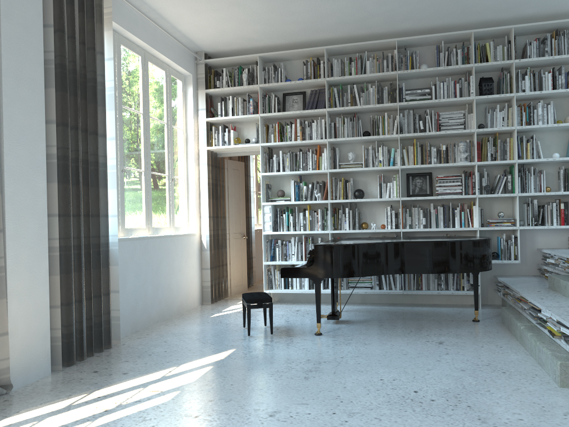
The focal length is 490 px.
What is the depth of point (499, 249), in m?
5.568
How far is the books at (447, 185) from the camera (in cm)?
578.4
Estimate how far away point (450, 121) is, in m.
5.774
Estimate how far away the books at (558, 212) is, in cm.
549.6
